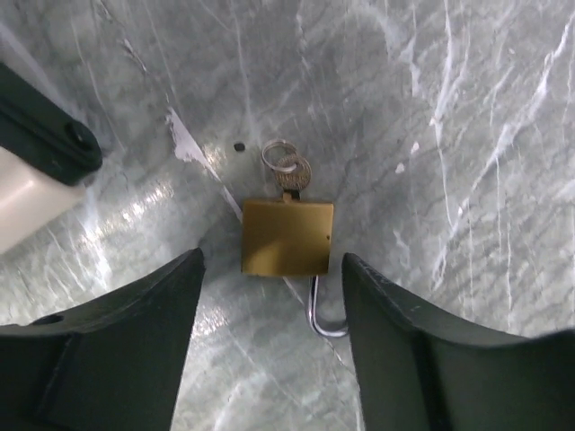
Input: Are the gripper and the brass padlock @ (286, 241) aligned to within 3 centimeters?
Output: yes
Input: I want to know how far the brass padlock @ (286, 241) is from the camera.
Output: approx. 14.2 centimeters
